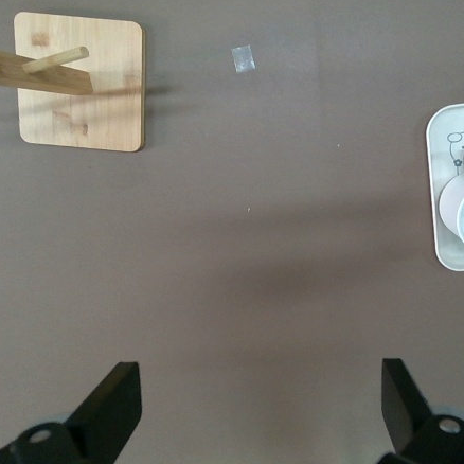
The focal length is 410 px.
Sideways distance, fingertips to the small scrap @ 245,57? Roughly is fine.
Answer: Close to 5 cm to the left.
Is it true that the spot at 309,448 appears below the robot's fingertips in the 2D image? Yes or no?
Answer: Yes.
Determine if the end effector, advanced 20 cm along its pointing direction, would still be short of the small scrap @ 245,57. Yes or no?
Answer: yes
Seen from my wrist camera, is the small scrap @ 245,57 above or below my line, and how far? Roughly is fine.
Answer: Should be 23 cm up.
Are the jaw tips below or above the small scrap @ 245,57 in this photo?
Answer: The jaw tips appear below the small scrap @ 245,57 in the photo.
